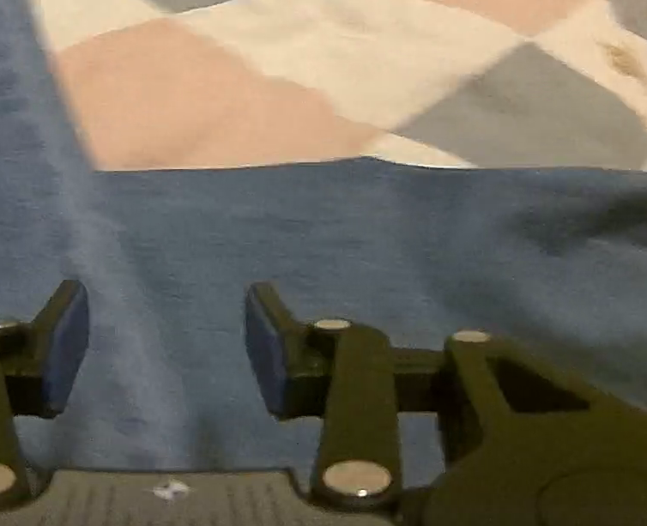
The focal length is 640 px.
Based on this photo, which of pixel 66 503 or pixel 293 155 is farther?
pixel 293 155

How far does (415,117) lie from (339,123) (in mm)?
47

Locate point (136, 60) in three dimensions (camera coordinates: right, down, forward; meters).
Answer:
(-0.091, -0.099, 0.295)

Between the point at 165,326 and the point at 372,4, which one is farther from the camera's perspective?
the point at 372,4

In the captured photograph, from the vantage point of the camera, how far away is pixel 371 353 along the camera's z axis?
10.0cm

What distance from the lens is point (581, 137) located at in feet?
1.238

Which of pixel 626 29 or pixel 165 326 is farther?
pixel 626 29

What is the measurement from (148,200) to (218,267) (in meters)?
0.040

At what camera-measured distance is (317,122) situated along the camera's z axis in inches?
12.62

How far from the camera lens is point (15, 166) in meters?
0.245

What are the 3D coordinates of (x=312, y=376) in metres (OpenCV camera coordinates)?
(-0.001, 0.018, 0.103)

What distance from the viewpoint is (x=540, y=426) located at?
7.8cm

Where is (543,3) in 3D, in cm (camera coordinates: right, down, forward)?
(17.1, -18.0, 43.0)

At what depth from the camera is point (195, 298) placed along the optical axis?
0.828 ft

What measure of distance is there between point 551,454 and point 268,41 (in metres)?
0.298

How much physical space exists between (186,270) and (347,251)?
0.071 meters

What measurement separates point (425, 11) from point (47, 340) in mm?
344

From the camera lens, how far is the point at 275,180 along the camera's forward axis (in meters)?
0.280

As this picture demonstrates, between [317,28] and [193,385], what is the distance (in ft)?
0.698

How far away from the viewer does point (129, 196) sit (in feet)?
0.840

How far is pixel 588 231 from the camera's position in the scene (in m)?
0.306

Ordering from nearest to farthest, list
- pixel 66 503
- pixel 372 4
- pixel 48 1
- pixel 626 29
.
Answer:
pixel 66 503 → pixel 48 1 → pixel 372 4 → pixel 626 29

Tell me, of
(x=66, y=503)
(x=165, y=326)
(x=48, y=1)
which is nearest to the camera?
(x=66, y=503)
